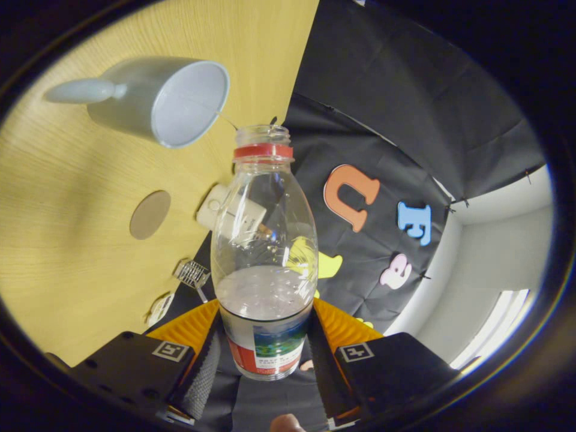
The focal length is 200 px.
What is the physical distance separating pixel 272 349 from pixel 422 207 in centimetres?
142.7

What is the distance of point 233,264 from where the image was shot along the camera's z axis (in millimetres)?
94

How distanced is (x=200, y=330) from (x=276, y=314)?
4.7 cm

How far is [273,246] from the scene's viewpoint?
93 millimetres

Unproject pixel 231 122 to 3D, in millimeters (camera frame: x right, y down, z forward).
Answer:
(-144, -290, 457)

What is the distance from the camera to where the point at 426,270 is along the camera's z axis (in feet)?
3.82

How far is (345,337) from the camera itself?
0.08 meters

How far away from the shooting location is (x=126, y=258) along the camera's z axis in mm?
319

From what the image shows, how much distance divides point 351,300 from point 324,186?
745 mm

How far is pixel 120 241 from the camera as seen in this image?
281 millimetres

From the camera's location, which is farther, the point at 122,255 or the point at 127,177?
the point at 122,255

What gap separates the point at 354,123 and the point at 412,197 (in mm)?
649

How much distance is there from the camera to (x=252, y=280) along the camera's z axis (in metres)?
0.09

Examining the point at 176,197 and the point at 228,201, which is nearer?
the point at 228,201

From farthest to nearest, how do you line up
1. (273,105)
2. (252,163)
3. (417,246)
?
(417,246) → (273,105) → (252,163)

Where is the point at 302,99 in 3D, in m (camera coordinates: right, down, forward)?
(0.100, -0.749, 0.924)

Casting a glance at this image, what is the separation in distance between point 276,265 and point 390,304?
1.38 m

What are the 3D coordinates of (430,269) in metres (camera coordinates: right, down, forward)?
(1.162, 0.466, 1.212)

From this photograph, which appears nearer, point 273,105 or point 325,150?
point 273,105

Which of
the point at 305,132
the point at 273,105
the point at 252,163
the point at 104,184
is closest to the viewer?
the point at 252,163

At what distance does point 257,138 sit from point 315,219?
0.86 m

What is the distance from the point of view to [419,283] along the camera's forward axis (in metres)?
1.15

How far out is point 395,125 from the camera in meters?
0.88
